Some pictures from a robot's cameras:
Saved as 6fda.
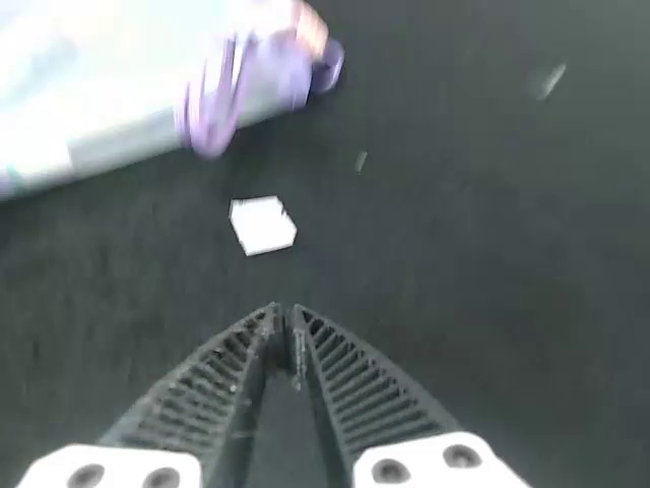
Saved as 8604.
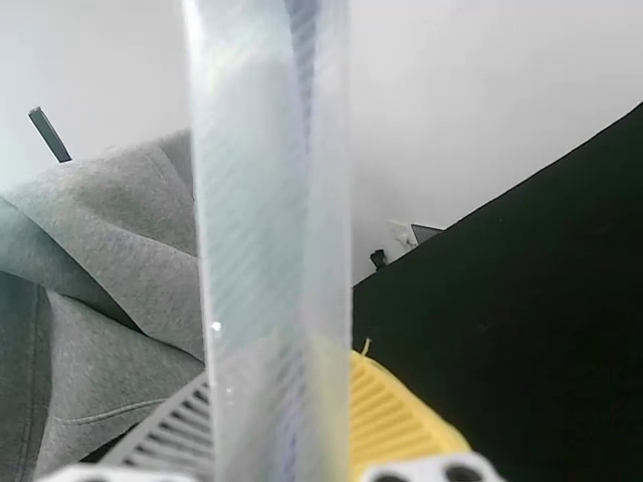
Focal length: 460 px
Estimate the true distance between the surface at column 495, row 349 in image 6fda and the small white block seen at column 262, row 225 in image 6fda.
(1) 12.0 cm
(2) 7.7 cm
(1)
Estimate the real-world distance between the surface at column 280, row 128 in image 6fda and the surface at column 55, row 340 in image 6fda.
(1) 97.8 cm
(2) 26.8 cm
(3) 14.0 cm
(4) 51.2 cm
(3)
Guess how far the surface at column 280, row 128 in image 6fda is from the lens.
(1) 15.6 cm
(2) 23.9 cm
(2)
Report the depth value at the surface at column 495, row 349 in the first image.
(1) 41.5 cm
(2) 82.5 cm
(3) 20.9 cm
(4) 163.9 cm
(3)
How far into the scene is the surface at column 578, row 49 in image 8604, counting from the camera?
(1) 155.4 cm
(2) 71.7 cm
(2)
